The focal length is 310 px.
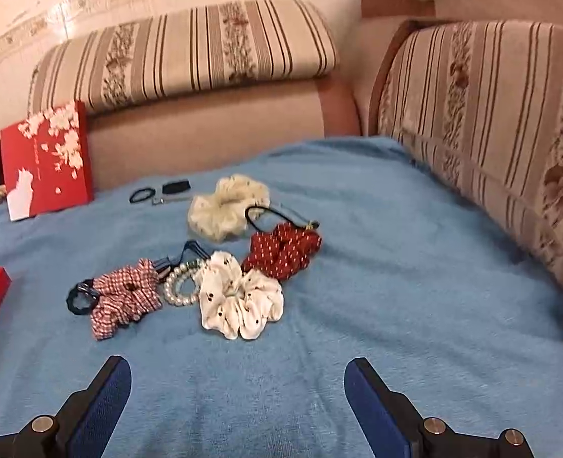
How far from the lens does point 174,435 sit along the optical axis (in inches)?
7.17

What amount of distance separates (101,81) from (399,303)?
0.695 metres

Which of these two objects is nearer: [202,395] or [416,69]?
[202,395]

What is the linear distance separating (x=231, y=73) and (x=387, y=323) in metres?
0.553

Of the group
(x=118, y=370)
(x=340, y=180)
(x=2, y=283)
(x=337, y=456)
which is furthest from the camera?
(x=340, y=180)

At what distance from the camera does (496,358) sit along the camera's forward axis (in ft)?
0.711

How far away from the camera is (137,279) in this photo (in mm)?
294

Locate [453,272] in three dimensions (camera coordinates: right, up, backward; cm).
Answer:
(20.3, -4.2, -32.2)

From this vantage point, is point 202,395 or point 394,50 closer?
point 202,395

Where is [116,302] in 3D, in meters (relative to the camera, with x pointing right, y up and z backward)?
(-0.164, -0.071, -0.273)

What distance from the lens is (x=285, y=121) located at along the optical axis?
0.677m

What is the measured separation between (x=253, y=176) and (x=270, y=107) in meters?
0.196

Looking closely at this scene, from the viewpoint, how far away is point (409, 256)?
0.350 meters

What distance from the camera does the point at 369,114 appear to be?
701 millimetres

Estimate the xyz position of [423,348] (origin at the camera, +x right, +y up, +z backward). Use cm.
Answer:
(12.7, -9.8, -23.7)

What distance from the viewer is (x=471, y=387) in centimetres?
19.7

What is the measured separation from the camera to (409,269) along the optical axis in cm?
33.1

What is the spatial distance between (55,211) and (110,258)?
0.312 metres

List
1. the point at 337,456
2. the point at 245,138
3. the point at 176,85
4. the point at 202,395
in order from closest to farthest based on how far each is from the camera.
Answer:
the point at 337,456, the point at 202,395, the point at 176,85, the point at 245,138

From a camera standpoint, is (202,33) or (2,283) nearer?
(2,283)

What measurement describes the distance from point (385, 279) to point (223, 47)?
0.571m

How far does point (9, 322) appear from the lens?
27.5 centimetres

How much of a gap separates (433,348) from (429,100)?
470 mm
